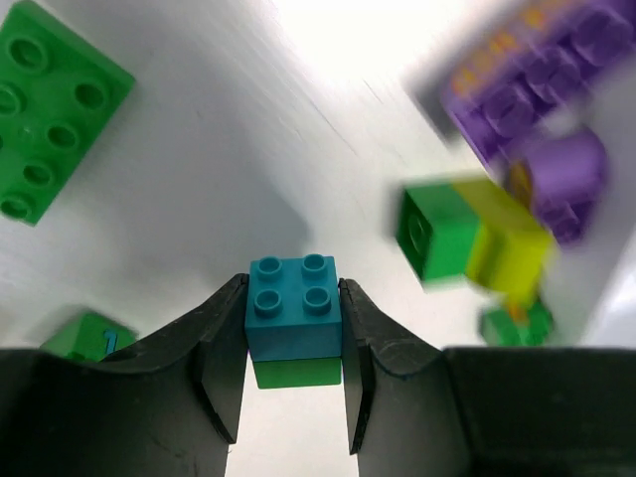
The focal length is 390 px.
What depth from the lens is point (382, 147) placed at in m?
0.151

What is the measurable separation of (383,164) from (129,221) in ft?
0.334

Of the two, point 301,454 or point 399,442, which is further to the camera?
point 301,454

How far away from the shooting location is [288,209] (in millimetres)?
161

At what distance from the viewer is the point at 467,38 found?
131 millimetres

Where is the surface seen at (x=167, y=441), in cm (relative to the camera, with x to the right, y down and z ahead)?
(-2.4, 3.4, 6.6)

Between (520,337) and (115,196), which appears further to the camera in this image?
(520,337)

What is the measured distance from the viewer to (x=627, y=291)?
0.249 metres

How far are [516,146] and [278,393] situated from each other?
196 millimetres

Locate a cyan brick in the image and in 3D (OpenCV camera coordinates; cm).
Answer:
(293, 316), at (-0.5, 2.4, 12.7)

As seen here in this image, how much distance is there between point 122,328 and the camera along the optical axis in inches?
7.19

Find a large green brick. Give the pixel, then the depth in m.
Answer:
(50, 109), 0.111 m

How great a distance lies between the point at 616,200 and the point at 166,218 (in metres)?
0.179

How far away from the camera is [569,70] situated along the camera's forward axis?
0.404 feet

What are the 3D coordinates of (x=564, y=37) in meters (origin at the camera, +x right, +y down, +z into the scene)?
(0.078, -0.063, 0.118)

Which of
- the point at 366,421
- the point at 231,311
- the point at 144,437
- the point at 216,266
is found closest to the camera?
the point at 144,437

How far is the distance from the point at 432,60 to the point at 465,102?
0.078 ft

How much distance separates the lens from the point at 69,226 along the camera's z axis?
0.481ft

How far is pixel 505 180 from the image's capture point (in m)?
0.171
